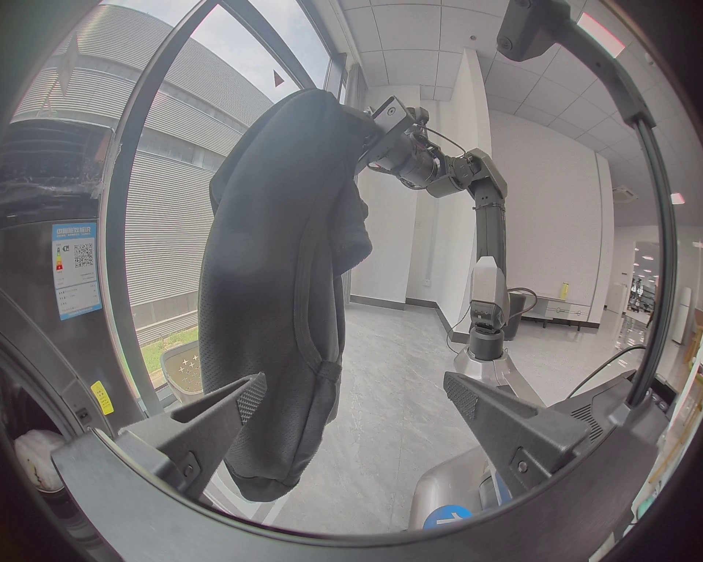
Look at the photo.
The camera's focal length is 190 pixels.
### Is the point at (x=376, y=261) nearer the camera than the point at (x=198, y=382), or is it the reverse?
the point at (x=198, y=382)

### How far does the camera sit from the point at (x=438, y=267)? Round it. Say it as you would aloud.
two hundred twenty-six centimetres

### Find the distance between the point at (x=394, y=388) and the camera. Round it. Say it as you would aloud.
eighty-one centimetres

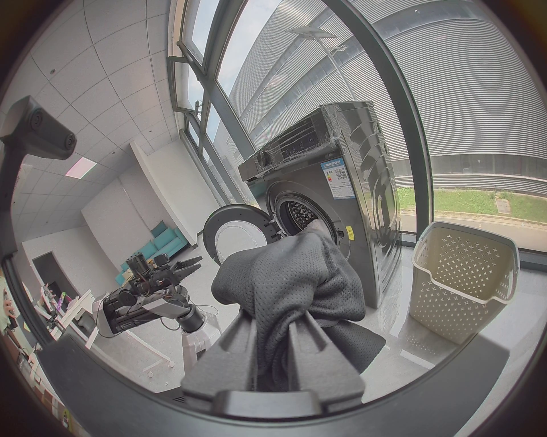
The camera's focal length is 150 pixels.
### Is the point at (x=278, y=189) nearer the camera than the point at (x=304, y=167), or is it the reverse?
the point at (x=304, y=167)

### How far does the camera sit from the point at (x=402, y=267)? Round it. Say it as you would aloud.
fifty-six centimetres

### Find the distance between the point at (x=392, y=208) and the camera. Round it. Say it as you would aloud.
forty-eight centimetres

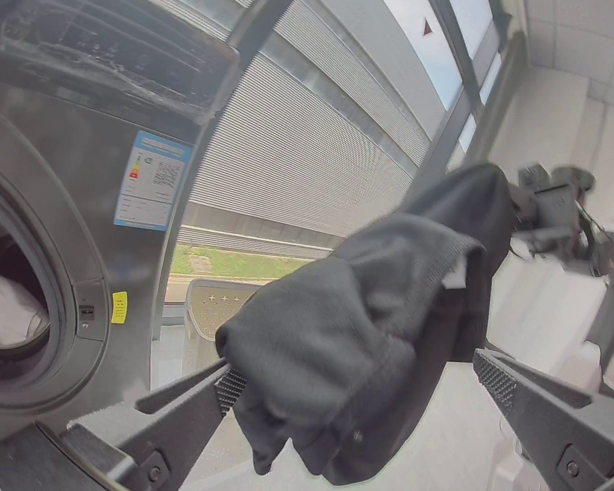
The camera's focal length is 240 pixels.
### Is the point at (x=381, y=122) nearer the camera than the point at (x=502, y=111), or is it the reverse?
the point at (x=381, y=122)

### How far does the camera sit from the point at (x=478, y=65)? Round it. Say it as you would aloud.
one hundred twenty-seven centimetres

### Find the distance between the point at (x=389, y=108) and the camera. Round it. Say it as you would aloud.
one hundred ten centimetres

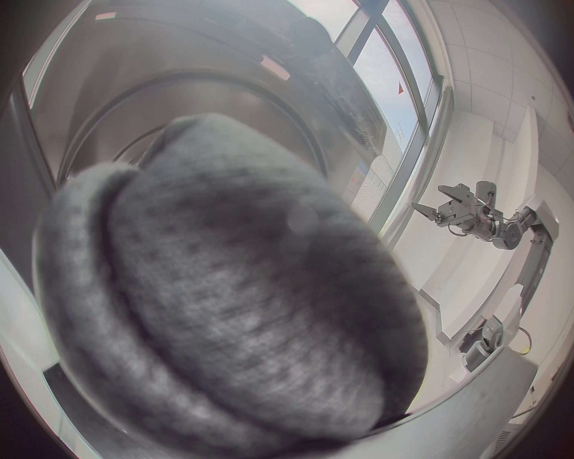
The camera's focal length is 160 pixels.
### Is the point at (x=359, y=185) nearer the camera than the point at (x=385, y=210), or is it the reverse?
the point at (x=359, y=185)

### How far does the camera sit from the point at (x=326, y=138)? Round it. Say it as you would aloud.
twenty centimetres

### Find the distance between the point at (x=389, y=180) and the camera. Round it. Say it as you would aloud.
one hundred fifty-one centimetres

